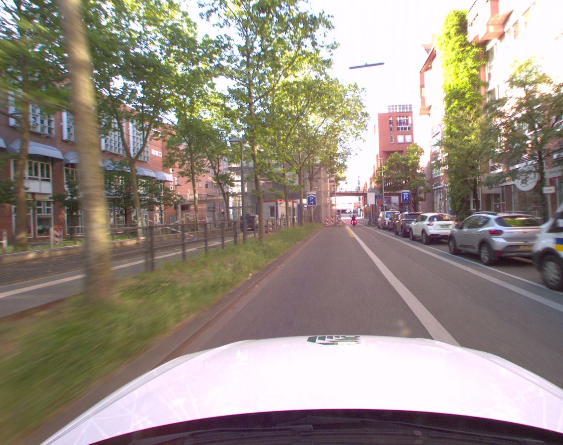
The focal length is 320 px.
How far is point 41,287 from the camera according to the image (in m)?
6.39

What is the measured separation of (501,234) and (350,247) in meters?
7.34

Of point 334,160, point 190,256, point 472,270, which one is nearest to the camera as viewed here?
point 472,270

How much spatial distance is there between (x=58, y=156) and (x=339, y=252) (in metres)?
33.6

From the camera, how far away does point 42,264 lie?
44.1ft

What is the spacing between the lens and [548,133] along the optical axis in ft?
42.5

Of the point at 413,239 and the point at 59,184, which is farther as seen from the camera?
the point at 59,184

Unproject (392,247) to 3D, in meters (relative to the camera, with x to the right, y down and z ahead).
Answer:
(5.27, 1.15, 14.54)

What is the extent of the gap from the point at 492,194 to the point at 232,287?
2644 cm

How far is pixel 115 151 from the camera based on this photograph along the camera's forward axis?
1804 inches

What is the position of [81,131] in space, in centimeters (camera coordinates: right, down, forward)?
(-291, -135, 528)

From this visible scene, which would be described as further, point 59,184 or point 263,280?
point 59,184

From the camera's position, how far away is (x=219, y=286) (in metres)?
6.42

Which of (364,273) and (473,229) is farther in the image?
(473,229)

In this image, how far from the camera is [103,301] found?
5.23m

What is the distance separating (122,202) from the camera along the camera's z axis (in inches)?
1610

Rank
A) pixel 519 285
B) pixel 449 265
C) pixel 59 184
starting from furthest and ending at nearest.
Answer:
1. pixel 59 184
2. pixel 449 265
3. pixel 519 285

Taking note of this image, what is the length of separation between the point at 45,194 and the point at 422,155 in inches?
1731

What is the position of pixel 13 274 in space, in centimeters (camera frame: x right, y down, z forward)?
(-778, 152, 1096)

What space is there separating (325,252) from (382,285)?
21.2 ft

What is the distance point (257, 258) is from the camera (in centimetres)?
931

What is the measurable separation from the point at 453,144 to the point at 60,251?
2477cm

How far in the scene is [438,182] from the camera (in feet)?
129
